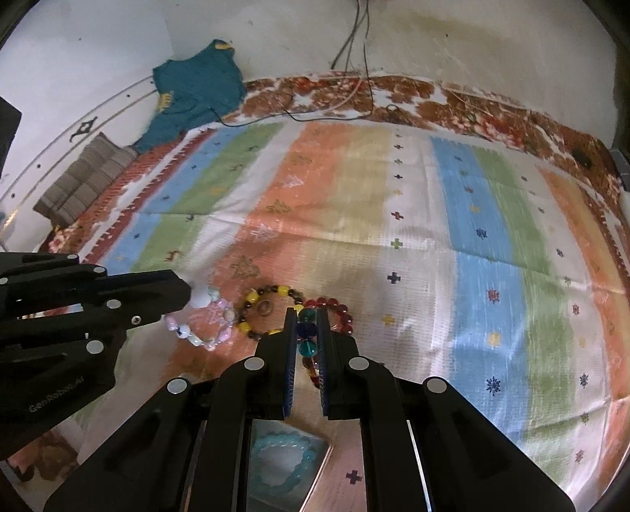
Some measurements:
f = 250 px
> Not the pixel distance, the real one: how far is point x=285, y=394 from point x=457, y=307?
about 25.9cm
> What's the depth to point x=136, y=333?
about 25.8cm
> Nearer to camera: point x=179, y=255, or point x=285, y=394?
point x=285, y=394
